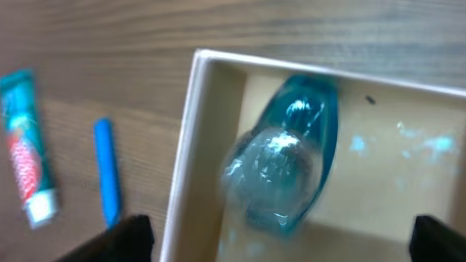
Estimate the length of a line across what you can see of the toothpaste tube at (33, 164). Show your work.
Actual size ≈ 14.8 cm
Edges: (10, 74), (48, 221)
Size in the image = √((48 − 10)² + (221 − 74)²) = 152 px
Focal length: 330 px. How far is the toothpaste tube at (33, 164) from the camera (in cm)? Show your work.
Distance = focal length × actual size ÷ size in the image = 330 × 14.8 ÷ 152 = 32.1 cm
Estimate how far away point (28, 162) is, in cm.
30.5
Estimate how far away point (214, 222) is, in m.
0.270
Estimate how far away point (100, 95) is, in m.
0.314
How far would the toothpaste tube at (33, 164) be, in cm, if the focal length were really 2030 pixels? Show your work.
Distance = focal length × actual size ÷ size in the image = 2030 × 14.8 ÷ 152 = 197.7 cm
